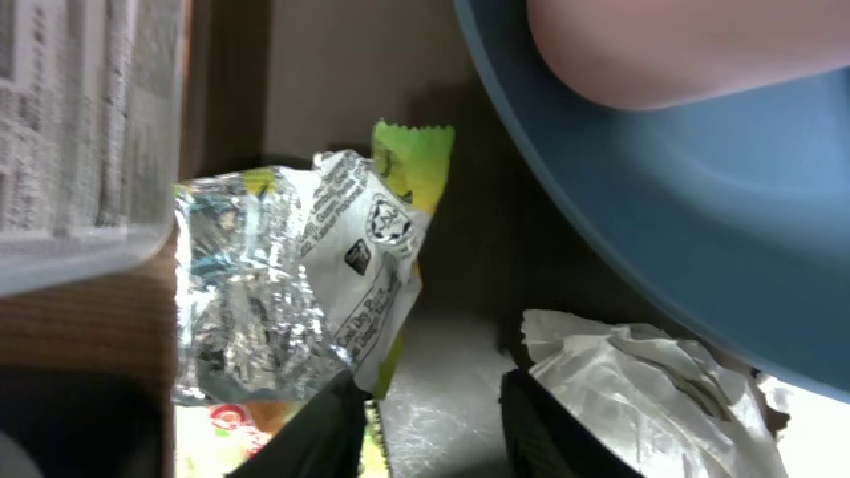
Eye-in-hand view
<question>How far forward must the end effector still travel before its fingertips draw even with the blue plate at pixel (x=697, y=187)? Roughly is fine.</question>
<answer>0.04 metres.</answer>
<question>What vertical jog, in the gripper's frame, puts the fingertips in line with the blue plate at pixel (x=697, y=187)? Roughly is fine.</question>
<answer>0.03 metres up.</answer>
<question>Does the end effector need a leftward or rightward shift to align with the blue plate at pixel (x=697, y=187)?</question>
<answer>Right.</answer>
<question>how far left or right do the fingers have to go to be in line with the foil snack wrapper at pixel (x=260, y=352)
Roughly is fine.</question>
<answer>0.04 metres to the left.</answer>
